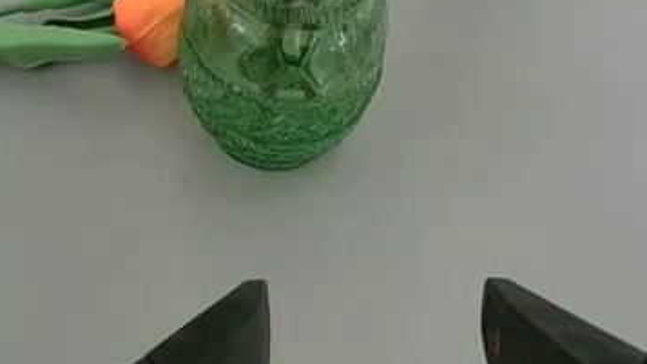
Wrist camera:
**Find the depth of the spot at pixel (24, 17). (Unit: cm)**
26.0 centimeters.

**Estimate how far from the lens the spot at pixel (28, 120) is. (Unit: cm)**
Approximately 23.4 centimeters.

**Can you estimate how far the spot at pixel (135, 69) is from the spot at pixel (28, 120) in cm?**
Best guess: 4.8 centimeters.

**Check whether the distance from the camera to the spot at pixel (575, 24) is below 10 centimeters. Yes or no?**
No

